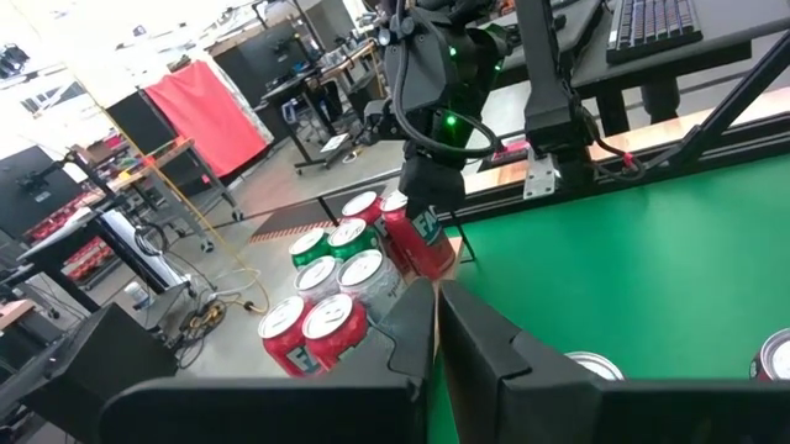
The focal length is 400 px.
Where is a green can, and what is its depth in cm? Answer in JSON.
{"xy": [352, 238], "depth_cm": 48.2}
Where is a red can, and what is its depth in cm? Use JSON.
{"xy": [417, 234], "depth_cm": 51.9}
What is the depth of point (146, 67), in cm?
497.1
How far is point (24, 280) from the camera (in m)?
2.525
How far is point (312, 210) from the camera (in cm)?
355.4
